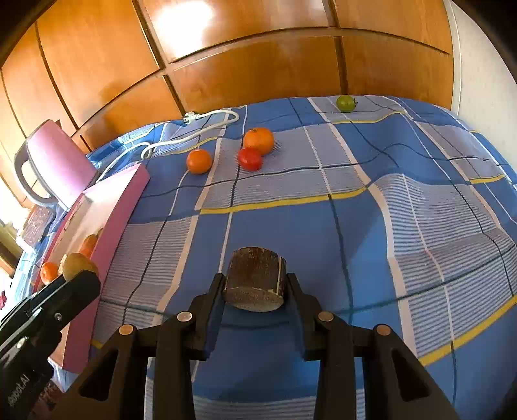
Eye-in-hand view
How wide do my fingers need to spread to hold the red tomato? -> The red tomato: about 3.0 centimeters.
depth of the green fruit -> The green fruit sits about 26.2 centimeters away.
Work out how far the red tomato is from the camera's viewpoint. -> 21.4 centimeters from the camera.
